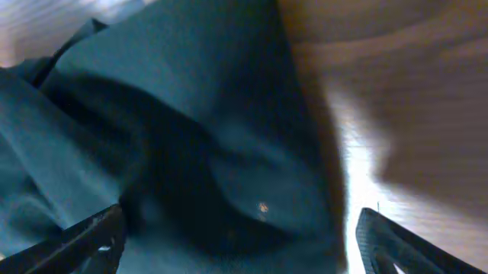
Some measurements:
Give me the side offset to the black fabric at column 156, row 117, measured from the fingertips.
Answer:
0.042 meters left or so.
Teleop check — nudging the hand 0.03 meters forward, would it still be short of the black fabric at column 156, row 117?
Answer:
Yes.
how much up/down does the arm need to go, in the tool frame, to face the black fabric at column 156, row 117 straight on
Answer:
Looks like 0.028 meters up.
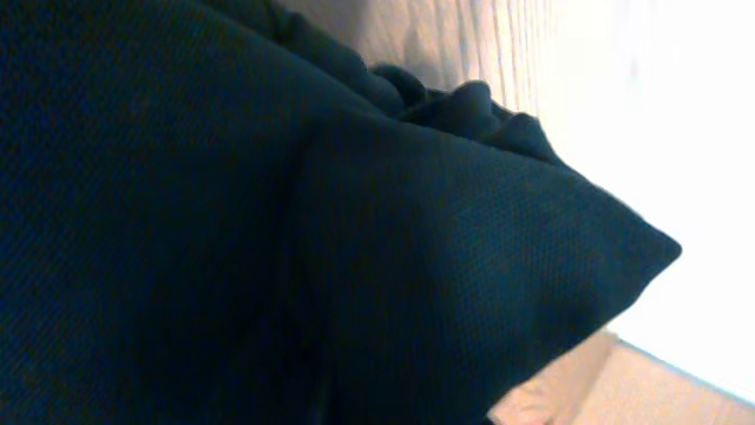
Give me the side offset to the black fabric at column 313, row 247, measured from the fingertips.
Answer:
0.013 meters left or so.
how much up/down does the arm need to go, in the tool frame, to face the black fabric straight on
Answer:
Looks like 0.029 meters up.
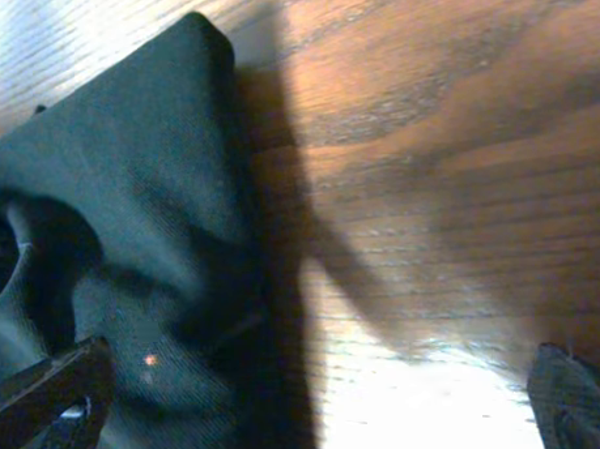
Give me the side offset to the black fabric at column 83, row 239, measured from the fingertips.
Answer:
0.089 meters left or so.
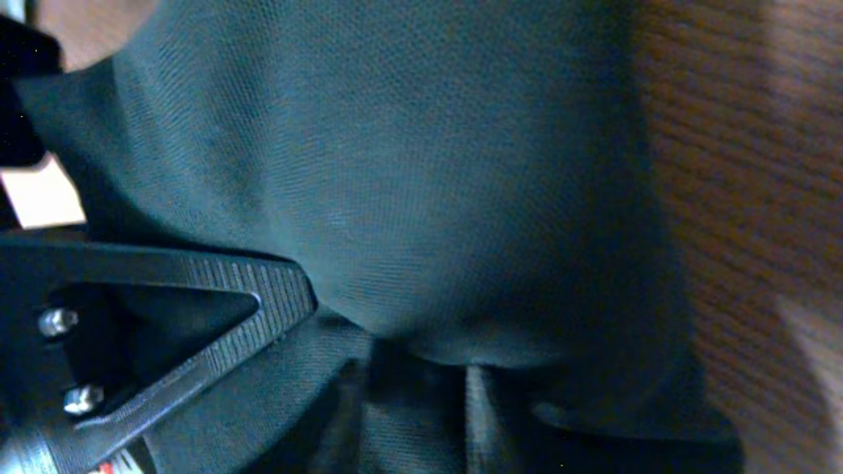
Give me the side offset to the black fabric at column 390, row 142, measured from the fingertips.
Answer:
0.005 meters left or so.
